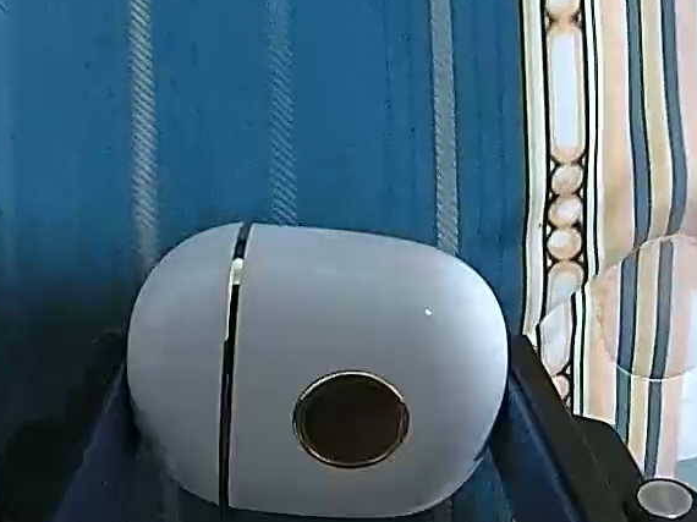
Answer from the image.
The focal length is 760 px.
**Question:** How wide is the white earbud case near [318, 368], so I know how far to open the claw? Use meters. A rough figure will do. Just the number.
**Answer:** 0.05

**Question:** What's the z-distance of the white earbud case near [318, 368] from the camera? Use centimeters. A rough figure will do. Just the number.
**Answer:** 10

